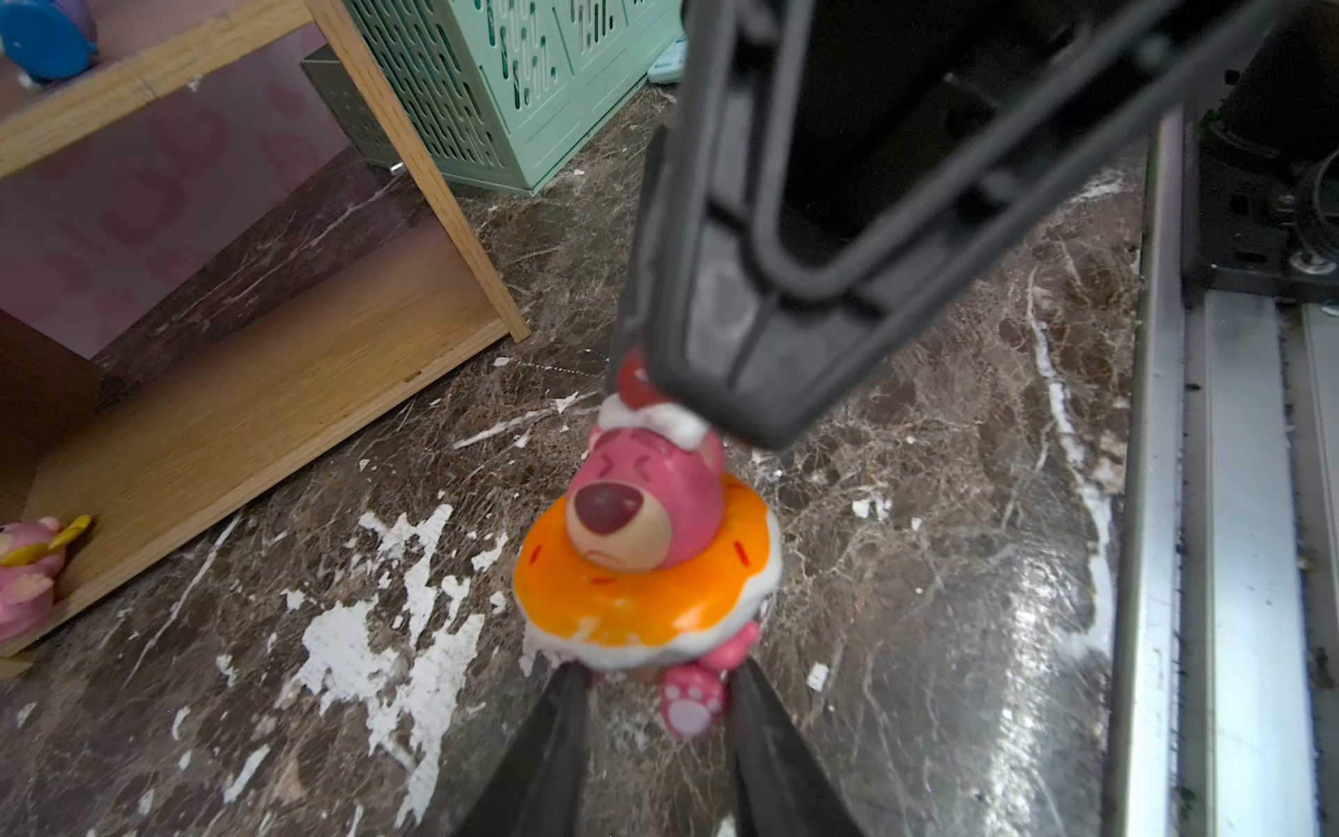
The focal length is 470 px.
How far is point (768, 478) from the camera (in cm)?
21.2
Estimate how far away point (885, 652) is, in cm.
16.8
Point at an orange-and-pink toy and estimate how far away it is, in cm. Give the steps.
Pixel: (648, 565)
Edge pixels: (566, 491), (763, 600)
Size in pixels = √((763 - 566)² + (600 - 491)²) = 225 px
Real size ≈ 4.1 cm
Distance from the camera = focal length × real size / size in pixels = 470 × 4.1 / 225 = 8.6 cm
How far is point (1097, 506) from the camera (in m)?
0.18
